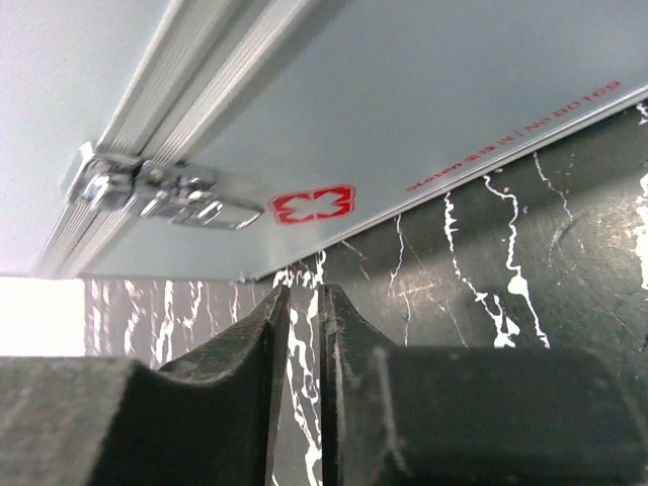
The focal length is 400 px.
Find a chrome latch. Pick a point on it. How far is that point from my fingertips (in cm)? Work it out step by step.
Where the fingertips would meet: pixel (303, 291), depth ≈ 14.9 cm
Chrome latch: pixel (176, 192), depth ≈ 11.6 cm
Forward = object depth - fingertip depth = 11.6 - 14.9 = -3.3 cm
Right of the fingertips ≈ -3.5 cm
Down from the fingertips ≈ -3.3 cm
Total distance = sqrt(forward^2 + right^2 + down^2) = sqrt((-3.3)^2 + (-3.5)^2 + (-3.3)^2) = 5.8 cm
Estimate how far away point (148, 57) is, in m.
0.07
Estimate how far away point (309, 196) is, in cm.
14.8
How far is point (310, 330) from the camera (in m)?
0.23
